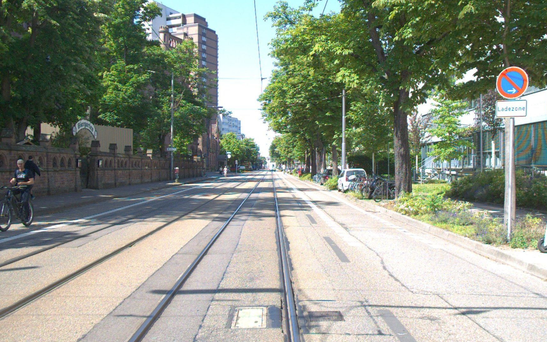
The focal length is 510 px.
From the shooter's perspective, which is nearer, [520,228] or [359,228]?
[520,228]

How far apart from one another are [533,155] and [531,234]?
22401mm

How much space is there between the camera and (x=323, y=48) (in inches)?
792

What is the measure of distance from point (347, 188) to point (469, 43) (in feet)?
60.2

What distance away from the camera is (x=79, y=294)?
20.5 feet

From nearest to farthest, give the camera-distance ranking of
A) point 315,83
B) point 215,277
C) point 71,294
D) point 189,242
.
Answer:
point 71,294 < point 215,277 < point 189,242 < point 315,83

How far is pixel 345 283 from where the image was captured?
270 inches

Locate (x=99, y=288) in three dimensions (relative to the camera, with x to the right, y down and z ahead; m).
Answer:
(-2.23, 1.43, 6.63)

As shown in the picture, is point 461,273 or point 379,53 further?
point 379,53

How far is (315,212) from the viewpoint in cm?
1786

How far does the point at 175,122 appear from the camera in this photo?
2376 inches

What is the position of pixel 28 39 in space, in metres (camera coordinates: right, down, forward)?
(-12.91, -6.64, 27.27)

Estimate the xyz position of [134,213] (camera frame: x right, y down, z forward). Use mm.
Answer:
(-4826, 1402, 17900)

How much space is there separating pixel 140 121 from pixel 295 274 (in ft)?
155

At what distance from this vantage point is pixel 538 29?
1107cm

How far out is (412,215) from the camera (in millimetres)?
15909

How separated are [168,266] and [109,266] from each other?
3.13ft

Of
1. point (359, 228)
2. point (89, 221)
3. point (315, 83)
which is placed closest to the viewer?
point (359, 228)

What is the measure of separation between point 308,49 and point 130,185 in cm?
2170

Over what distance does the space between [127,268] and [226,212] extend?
31.4 feet

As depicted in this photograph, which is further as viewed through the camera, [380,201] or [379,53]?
[380,201]

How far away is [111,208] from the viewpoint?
20.7m

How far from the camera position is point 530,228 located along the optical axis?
10.2 m
